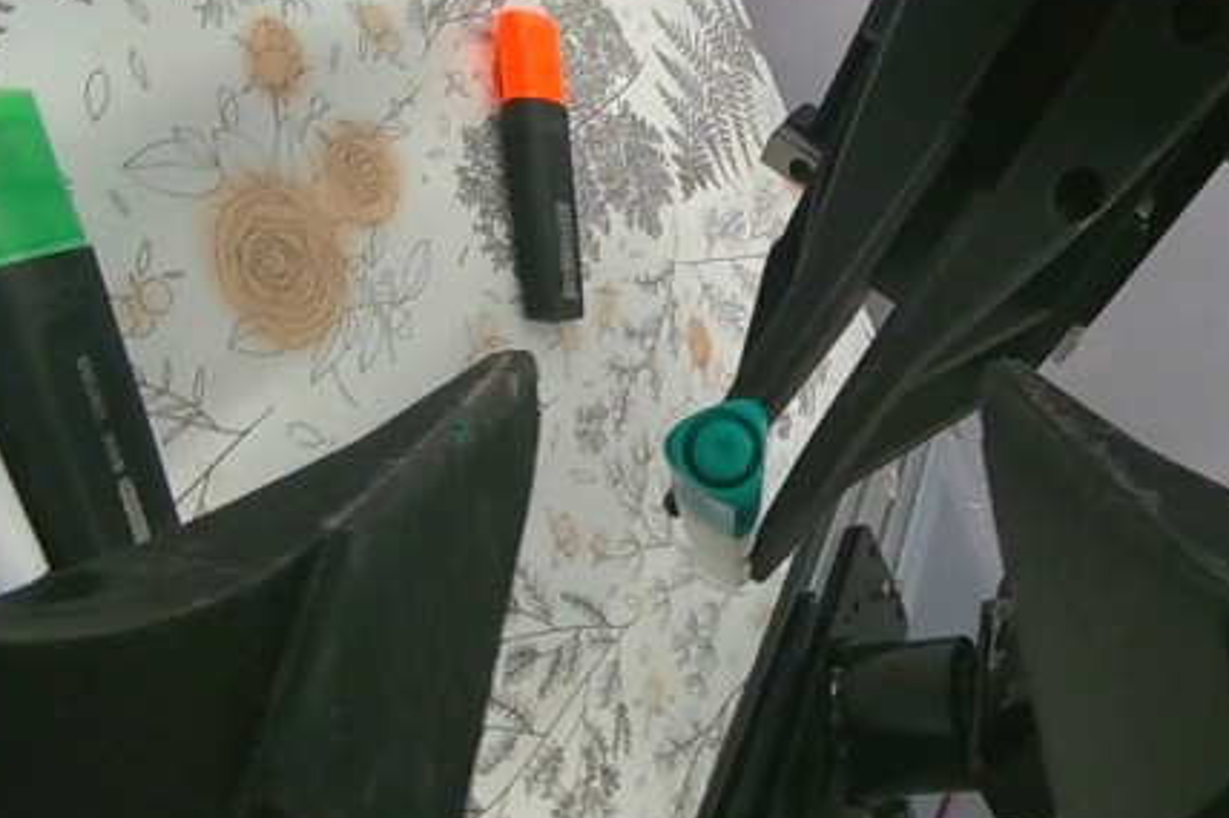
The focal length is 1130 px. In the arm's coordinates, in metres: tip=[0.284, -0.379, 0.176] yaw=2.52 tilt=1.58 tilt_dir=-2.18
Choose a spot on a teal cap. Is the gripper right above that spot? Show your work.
Teal cap: pixel (716, 454)
Where the gripper would land: (11, 589)
Error right in the picture ≈ -0.011 m, after correcting for the viewing angle (in raw pixels, the point is right of the landing spot)
Error up in the picture ≈ -0.017 m, after correcting for the viewing angle (in raw pixels, the point is above the landing spot)
Picture right, in the arm's axes = (cos(yaw), sin(yaw)) = (cos(2.52), sin(2.52)) = (-0.813, 0.582)
Picture up, in the arm's axes = (-sin(yaw), cos(yaw)) = (-0.582, -0.813)
Move = error right · picture right + error up · picture up = -0.011 · (-0.813, 0.582) + (-0.017) · (-0.582, -0.813) = (0.019, 0.007) m
Target = tip + move = (0.284, -0.379) + (0.019, 0.007) = (0.303, -0.372) m
Distance to move = √(0.019² + 0.007²) = 0.02025 m
Lined up (within 0.02 m)? 0.02025 ≥ 0.02, so no
